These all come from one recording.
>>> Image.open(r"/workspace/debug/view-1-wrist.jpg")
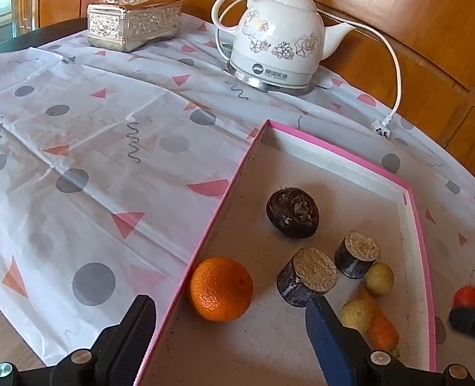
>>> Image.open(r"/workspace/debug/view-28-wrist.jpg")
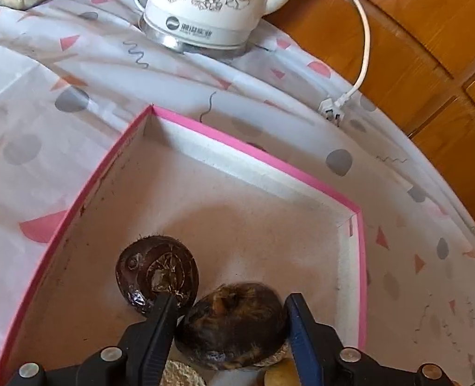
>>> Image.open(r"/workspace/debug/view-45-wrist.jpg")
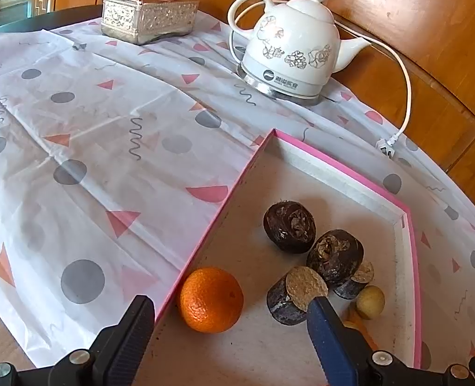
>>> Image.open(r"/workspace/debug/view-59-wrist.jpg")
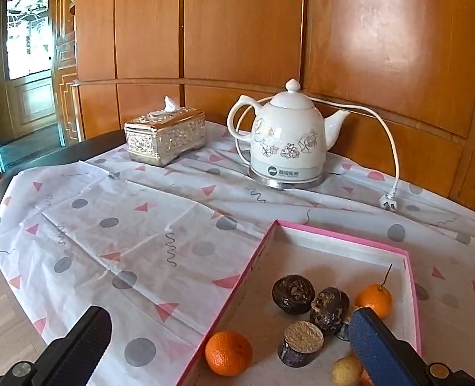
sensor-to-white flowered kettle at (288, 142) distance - 481 millimeters.
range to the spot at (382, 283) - 300 millimeters.
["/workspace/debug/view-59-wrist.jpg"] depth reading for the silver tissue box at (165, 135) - 587 millimeters.
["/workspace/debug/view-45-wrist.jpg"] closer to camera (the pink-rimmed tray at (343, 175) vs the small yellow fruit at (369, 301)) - The small yellow fruit.
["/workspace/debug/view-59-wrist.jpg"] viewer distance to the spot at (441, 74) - 403 millimeters.
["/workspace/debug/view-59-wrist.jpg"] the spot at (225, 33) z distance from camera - 647 millimeters.
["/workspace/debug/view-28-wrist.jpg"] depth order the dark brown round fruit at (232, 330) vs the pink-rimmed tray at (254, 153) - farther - The pink-rimmed tray.
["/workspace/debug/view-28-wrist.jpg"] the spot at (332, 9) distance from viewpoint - 340 millimeters.
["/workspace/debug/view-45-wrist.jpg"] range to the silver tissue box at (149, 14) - 417 millimeters.
